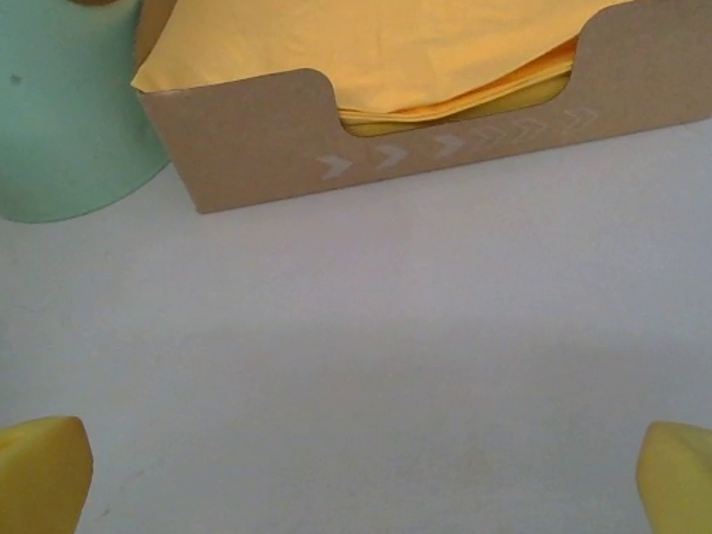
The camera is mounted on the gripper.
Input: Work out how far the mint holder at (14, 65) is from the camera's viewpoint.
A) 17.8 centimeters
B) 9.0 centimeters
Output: A
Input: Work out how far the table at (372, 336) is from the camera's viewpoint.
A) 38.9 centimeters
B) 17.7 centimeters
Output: B
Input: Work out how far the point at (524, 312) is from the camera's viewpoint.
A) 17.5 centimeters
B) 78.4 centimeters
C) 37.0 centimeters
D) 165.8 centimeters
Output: A
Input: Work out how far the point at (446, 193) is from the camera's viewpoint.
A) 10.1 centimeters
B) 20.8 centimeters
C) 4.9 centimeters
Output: B
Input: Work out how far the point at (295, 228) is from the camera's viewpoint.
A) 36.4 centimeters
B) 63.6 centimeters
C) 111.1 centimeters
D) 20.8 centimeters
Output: D
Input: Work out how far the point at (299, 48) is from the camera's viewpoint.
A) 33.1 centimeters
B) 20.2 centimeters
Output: B
